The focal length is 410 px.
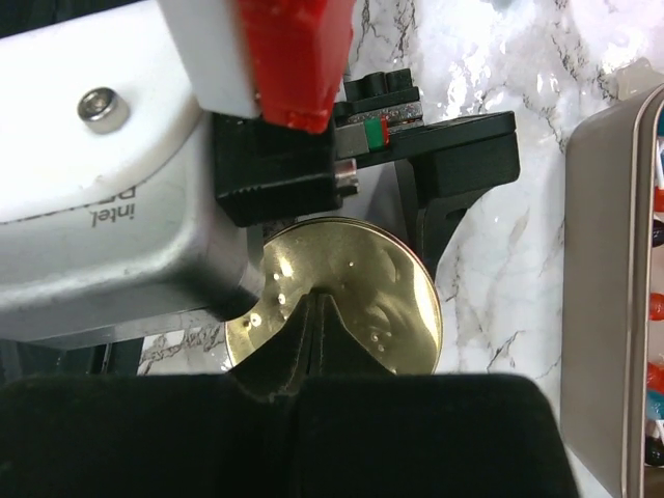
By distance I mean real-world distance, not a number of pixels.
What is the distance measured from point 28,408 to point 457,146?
95 millimetres

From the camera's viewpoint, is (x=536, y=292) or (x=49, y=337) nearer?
(x=49, y=337)

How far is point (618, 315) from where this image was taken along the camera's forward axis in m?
0.164

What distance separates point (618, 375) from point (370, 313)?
10.7cm

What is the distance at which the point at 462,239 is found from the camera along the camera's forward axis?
0.696 ft

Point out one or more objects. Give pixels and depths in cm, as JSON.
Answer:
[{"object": "tin wall", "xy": [597, 311], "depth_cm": 17.9}, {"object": "disc", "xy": [384, 301], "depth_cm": 15.2}]

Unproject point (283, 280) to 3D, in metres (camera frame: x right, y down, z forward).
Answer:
(-0.019, 0.011, 0.155)

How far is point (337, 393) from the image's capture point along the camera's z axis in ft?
0.113

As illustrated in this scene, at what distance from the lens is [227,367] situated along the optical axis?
227 millimetres

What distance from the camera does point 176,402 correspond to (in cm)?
3.4

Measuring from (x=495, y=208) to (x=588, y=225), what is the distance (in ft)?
0.141

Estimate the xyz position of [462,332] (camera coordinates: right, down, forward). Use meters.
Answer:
(0.068, 0.043, 0.216)

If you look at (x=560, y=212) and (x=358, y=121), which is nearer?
(x=358, y=121)

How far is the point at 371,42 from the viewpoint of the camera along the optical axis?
0.208 metres

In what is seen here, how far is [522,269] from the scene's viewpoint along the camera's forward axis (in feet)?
0.693

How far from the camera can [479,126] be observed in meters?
0.098

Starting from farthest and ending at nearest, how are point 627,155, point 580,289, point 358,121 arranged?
point 580,289 > point 627,155 > point 358,121
